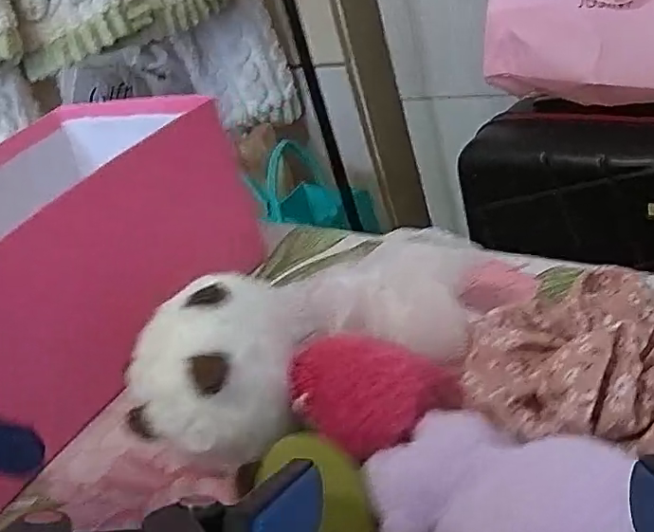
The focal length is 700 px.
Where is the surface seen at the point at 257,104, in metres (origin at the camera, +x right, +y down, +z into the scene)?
(-0.141, -0.310, 1.344)

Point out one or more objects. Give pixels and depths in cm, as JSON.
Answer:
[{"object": "floral scrunchie", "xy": [606, 371], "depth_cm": 22.5}, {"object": "white panda plush", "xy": [206, 371], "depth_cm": 26.3}, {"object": "black suitcase", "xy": [613, 191], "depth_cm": 73.8}, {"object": "green sponge", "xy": [346, 503], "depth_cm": 22.6}, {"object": "purple plush", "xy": [529, 512], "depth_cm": 18.6}, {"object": "pink fuzzy ball", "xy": [367, 389], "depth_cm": 25.9}]

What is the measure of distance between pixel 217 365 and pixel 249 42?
1129 mm

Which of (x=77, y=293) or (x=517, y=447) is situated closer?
(x=517, y=447)

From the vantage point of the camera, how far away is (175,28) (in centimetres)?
114.3

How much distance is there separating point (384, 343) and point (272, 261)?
176 mm

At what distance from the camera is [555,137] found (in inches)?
31.34

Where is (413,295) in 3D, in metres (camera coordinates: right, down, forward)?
(0.037, 0.012, 0.299)

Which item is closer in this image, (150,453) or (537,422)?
(537,422)

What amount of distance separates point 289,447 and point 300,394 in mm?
30

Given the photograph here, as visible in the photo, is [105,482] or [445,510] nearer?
[445,510]

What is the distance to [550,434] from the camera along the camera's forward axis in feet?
0.711

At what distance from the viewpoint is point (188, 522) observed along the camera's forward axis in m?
0.090

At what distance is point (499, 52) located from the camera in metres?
0.821

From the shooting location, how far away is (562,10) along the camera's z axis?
0.760 metres

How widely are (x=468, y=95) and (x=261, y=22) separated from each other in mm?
464

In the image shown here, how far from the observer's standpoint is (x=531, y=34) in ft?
2.596

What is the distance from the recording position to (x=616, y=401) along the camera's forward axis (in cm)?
21.9
